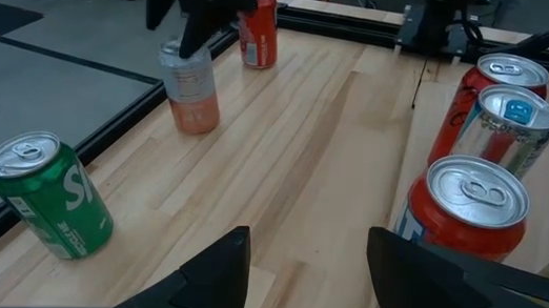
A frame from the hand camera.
Question: Would the green can located at (41, 183) be cut away before the middle if you cropped the photo bit by bit from its left side?
[A] yes
[B] no
Answer: A

Question: Pulled directly away from the camera, would the orange-red can located at (256, 22) lead the way ahead of the silver can located at (513, 122)?
[A] no
[B] yes
Answer: B

Question: In standard image coordinates, is the x value of the green can located at (41, 183) greater than half the image width?
[A] no
[B] yes
Answer: A

Question: If you rotated the image a half turn, which side of the orange-red can located at (256, 22) would the silver can located at (513, 122) be on, left or right?
[A] left
[B] right
Answer: A

Question: If you're looking at the silver can located at (513, 122) in the image and want to look at the orange-red can located at (256, 22) next, which way do you shift your gaze, right or left?
[A] left
[B] right
Answer: A

Question: Pulled directly away from the camera, would the orange-red can located at (256, 22) lead the way ahead of the silver can located at (513, 122)?
[A] no
[B] yes
Answer: B

